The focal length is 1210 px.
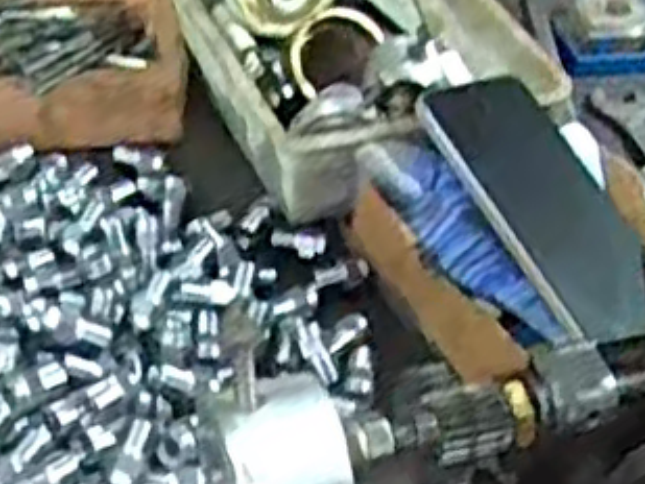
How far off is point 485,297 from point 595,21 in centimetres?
28.5

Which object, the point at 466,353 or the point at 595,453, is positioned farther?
the point at 466,353

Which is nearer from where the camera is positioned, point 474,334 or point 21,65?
point 474,334

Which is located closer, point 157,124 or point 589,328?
point 589,328

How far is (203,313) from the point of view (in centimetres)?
55.2

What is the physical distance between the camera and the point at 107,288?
1.747 feet

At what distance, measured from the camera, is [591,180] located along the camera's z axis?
626 mm

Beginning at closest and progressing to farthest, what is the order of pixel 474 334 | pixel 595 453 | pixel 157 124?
pixel 595 453, pixel 474 334, pixel 157 124

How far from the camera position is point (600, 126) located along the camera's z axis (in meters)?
0.751

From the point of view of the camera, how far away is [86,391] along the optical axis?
480mm

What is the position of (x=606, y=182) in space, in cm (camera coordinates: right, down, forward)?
(14.4, -3.0, 62.7)

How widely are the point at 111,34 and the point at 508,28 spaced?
23.0 cm

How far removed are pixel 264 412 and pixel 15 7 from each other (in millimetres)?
479

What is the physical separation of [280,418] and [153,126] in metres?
0.399

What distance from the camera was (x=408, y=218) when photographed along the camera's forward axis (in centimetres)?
59.3

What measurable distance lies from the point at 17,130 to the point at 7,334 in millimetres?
190

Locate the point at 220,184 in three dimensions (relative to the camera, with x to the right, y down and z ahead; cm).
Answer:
(-6.6, -3.7, 78.8)

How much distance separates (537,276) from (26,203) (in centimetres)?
25.3

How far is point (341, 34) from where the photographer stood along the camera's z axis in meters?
0.704

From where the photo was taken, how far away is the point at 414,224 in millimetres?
594

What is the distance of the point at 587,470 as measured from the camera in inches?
15.86

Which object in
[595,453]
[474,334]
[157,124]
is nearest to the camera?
[595,453]

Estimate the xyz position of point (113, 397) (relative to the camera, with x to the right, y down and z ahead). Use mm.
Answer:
(-84, 62, 480)
